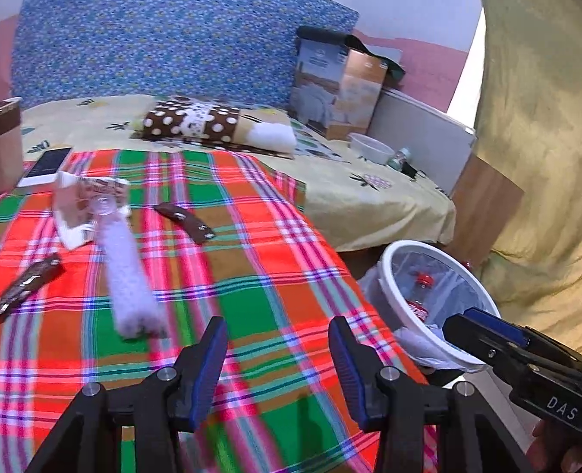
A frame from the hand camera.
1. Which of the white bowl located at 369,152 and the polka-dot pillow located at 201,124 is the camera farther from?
The white bowl.
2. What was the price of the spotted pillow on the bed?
The price of the pillow cannot be determined from the photo.
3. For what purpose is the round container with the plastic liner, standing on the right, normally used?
It is normally used to hold rubbish until it is disposed of.
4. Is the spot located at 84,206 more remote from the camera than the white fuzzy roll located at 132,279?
Yes
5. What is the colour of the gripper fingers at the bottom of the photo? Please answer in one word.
Black
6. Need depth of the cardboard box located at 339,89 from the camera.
The cardboard box located at 339,89 sits about 43.2 inches away.
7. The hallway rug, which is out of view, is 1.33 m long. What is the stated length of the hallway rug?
It is 1.33 m.
